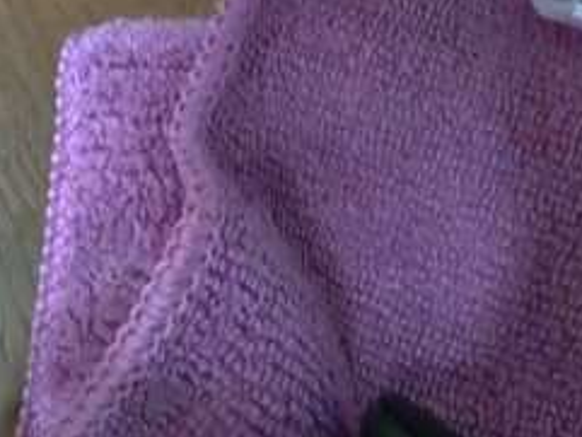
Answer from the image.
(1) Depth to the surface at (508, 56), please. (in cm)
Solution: 12.3 cm
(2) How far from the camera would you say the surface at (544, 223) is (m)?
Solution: 0.120 m
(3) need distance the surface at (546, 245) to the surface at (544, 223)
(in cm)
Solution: 0.3 cm
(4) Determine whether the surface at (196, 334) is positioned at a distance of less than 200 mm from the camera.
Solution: yes
